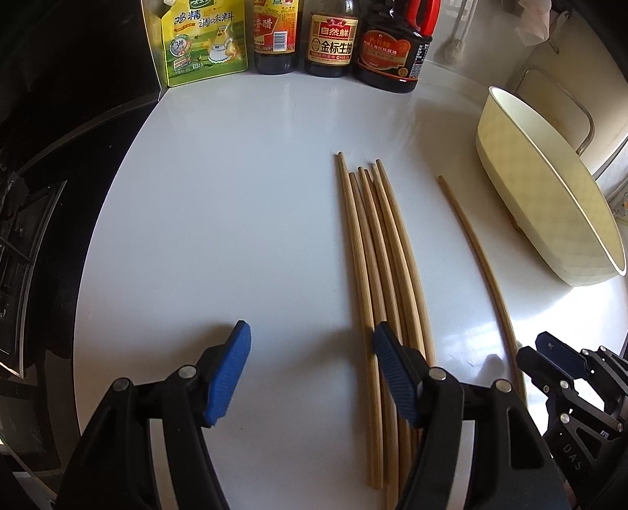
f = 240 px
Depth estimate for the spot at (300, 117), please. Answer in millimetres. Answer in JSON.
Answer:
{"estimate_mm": 217}
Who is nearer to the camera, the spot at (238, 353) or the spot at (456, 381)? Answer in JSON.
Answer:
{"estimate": "spot at (456, 381)"}
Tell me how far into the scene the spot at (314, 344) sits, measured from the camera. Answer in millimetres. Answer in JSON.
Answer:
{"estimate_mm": 124}
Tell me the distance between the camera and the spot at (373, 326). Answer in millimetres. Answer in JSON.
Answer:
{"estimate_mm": 128}
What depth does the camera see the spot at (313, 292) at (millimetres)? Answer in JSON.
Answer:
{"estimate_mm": 137}
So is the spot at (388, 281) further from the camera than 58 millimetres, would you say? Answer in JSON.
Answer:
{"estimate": true}
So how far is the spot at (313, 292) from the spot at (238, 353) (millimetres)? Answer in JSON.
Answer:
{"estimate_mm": 56}
